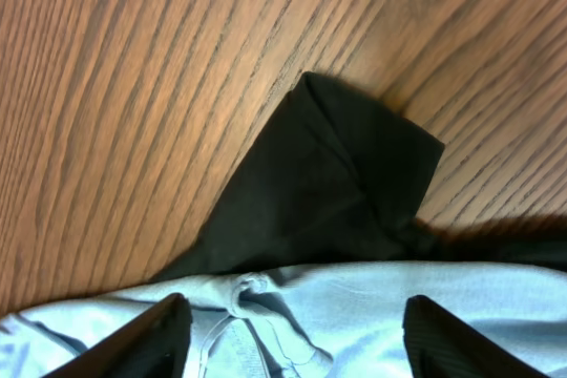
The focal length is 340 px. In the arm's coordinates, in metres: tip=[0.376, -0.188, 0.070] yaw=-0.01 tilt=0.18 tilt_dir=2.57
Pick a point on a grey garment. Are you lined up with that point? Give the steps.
Grey garment: at (302, 320)
Going straight down, the gripper lands at: (321, 209)
Gap right in the picture ~ -0.007 m
Gap up in the picture ~ -0.060 m
Picture right, in the arm's axes = (cos(yaw), sin(yaw)) = (cos(-0.01), sin(-0.01)) = (1.000, -0.010)
Picture up, in the arm's axes = (-sin(yaw), cos(yaw)) = (0.010, 1.000)
Move = gap right * picture right + gap up * picture up = -0.007 * (1.000, -0.010) + (-0.060) * (0.010, 1.000) = (-0.008, -0.060) m
New position = tip + move = (0.376, -0.188) + (-0.008, -0.060) = (0.368, -0.248) m
Length of the move = sqrt((-0.008)**2 + (-0.060)**2) = 0.061 m
Lined up (within 0.02 m)? 0.061 >= 0.02, so no
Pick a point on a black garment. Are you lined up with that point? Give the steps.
Black garment: at (318, 203)
Going straight down, the gripper lands at: (321, 209)
Gap right in the picture ~ -0.002 m
Gap up in the picture ~ 0.004 m
Picture right, in the arm's axes = (cos(yaw), sin(yaw)) = (cos(-0.01), sin(-0.01)) = (1.000, -0.010)
Picture up, in the arm's axes = (-sin(yaw), cos(yaw)) = (0.010, 1.000)
Move = gap right * picture right + gap up * picture up = -0.002 * (1.000, -0.010) + 0.004 * (0.010, 1.000) = (-0.002, 0.004) m
New position = tip + move = (0.376, -0.188) + (-0.002, 0.004) = (0.374, -0.184) m
Length of the move = sqrt((-0.002)**2 + 0.004**2) = 0.004 m
Lined up (within 0.02 m)? 0.004 < 0.02, so yes
